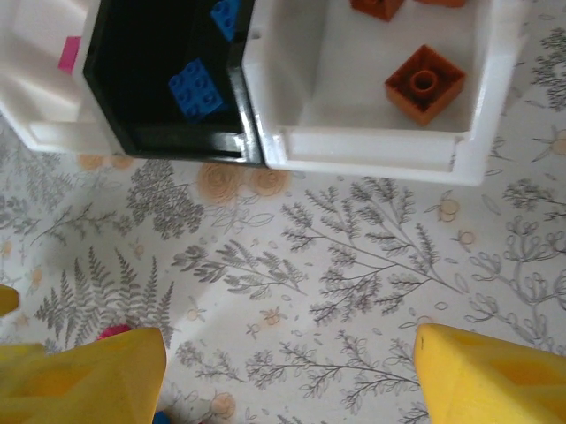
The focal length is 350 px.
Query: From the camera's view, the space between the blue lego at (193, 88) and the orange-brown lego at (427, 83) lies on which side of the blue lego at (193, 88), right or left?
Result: right
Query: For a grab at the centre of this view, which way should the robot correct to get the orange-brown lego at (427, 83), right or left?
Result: right
